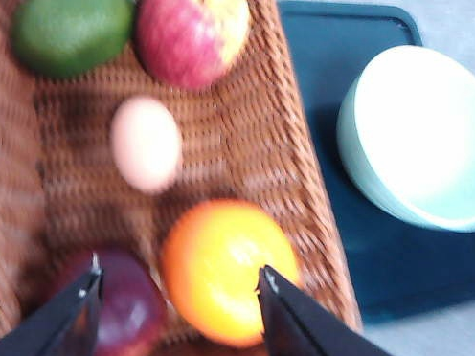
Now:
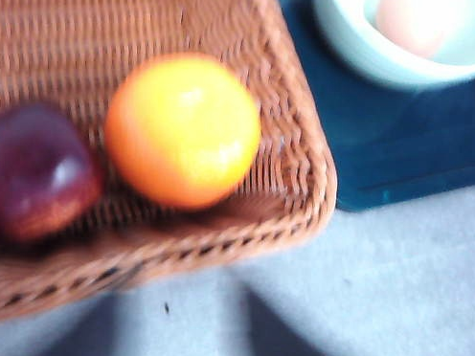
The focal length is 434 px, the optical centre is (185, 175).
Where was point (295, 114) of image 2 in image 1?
[326, 262]
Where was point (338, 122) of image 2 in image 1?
[347, 241]
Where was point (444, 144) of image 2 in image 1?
[434, 265]
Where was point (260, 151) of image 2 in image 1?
hidden
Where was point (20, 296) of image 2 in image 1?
out of view
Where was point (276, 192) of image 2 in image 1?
hidden
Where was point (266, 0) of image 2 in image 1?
[304, 154]
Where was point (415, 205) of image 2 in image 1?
[406, 320]
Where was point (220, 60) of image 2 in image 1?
[256, 191]
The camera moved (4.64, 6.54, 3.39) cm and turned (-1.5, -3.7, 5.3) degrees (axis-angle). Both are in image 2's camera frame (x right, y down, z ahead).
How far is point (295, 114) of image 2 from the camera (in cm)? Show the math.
In image 1: (326, 262)
Lens distortion: small
Without the rotation = (326, 262) rotated by (1.5, 3.7, -5.3) degrees = (364, 237)
Shift in y = 237 - 114 = 123 px
Pixels from centre = 237 - 175 = 62 px
Depth = (focal length * move down - pixels from centre * move ahead) / shift = (434 * 6.54 - 62 * 3.39) / 123 = (2838.36 - 210.18) / 123 = 2628.18 / 123 = 21.4 cm
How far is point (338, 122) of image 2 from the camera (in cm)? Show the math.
In image 1: (347, 241)
Lens distortion: small
Without the rotation = (347, 241) rotated by (1.5, 3.7, -5.3) degrees = (384, 214)
Shift in y = 214 - 122 = 92 px
Pixels from centre = 214 - 175 = 39 px
Depth = (focal length * move down - pixels from centre * move ahead) / shift = (434 * 6.54 - 39 * 3.39) / 92 = (2838.36 - 132.21) / 92 = 2706.15 / 92 = 29.4 cm
